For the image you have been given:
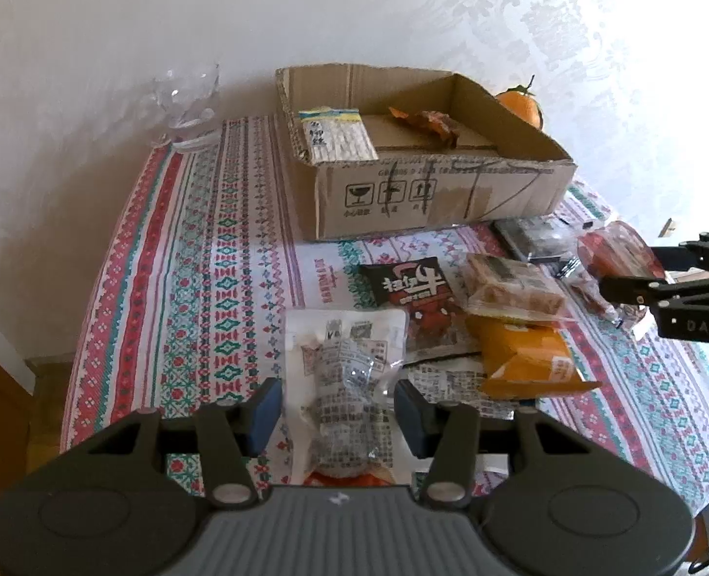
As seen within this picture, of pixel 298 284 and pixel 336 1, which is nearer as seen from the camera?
pixel 298 284

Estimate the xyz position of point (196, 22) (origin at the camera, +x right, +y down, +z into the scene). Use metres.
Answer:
(-0.186, -0.325, 0.322)

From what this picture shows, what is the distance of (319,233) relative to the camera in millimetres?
267

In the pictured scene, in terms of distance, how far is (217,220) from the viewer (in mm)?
291

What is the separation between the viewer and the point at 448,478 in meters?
0.063

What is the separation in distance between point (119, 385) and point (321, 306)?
0.466 ft

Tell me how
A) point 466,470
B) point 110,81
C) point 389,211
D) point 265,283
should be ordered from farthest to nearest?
point 110,81
point 389,211
point 265,283
point 466,470

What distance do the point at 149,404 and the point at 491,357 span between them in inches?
7.81

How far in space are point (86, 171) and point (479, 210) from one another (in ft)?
1.715

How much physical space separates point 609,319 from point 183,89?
488mm

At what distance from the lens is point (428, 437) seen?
0.295 ft

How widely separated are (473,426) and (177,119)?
43.2cm

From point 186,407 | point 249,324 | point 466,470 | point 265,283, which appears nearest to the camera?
point 466,470

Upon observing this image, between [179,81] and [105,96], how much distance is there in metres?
0.128

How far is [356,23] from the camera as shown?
37.5 cm

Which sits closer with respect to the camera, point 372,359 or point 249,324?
point 372,359

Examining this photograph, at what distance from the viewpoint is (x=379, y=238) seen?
0.289 meters

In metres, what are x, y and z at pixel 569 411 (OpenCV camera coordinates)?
(0.137, 0.077, 0.192)

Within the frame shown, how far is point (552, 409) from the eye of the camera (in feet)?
0.634

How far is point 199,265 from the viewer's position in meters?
0.253

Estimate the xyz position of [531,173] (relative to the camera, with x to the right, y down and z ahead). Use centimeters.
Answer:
(14.9, -9.7, 27.0)

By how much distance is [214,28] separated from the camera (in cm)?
33.6

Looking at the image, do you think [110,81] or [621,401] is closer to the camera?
[621,401]
